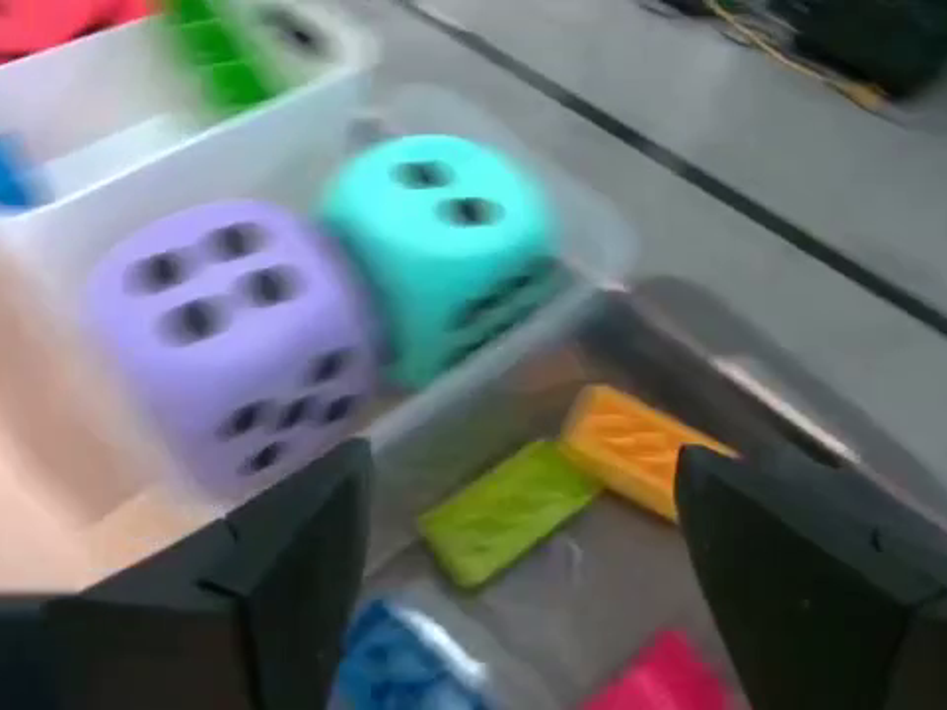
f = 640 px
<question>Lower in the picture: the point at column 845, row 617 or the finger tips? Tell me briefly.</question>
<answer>The point at column 845, row 617 is lower in the picture.</answer>
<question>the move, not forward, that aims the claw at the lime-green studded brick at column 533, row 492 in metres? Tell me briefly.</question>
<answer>Roughly 0.016 m to the right and 0.087 m down.</answer>
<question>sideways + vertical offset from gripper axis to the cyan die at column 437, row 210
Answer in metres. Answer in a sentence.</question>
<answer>In the gripper's own frame, pointing the fingers straight at the cyan die at column 437, row 210 calls for a shift of 0.022 m to the left and 0.022 m up.</answer>
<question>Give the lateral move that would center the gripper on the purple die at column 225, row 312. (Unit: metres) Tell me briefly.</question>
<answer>Close to 0.089 m to the left.</answer>
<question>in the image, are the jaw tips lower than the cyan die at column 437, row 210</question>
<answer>Yes.</answer>
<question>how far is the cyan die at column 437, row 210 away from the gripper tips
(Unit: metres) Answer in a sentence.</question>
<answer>Distance is 0.157 m.</answer>
